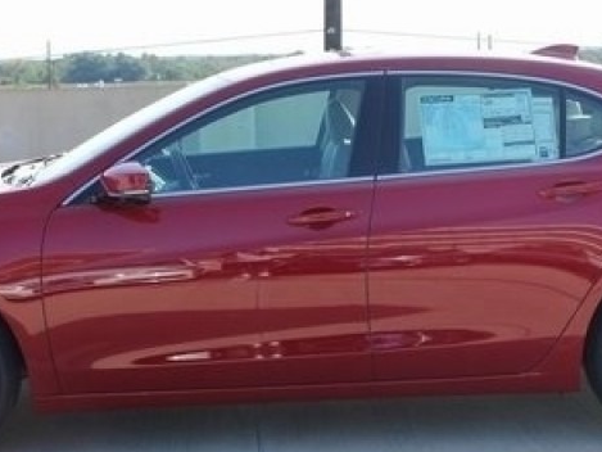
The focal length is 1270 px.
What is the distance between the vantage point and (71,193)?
5019mm

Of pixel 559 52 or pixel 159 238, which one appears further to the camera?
pixel 559 52

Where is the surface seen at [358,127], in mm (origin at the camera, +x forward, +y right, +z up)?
(5142, 234, 397)

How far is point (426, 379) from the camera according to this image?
5117mm

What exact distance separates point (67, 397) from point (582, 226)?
215 centimetres

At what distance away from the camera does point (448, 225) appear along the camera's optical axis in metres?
5.00

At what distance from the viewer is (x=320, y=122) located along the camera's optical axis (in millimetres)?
5214

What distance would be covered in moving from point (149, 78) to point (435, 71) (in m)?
12.1

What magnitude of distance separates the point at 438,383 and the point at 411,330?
265 mm

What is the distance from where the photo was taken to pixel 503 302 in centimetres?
505

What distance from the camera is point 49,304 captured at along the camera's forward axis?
495 centimetres

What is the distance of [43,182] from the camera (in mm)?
5119

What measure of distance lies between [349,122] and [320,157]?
19 centimetres

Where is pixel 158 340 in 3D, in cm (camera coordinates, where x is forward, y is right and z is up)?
(499, -56, -45)

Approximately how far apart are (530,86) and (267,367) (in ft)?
5.16

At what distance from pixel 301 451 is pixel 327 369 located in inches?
15.8

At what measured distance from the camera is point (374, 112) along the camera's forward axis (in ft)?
16.9

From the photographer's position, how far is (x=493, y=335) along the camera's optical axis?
5071 mm

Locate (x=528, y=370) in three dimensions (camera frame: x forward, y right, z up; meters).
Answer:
(5.13, 0.92, -0.58)
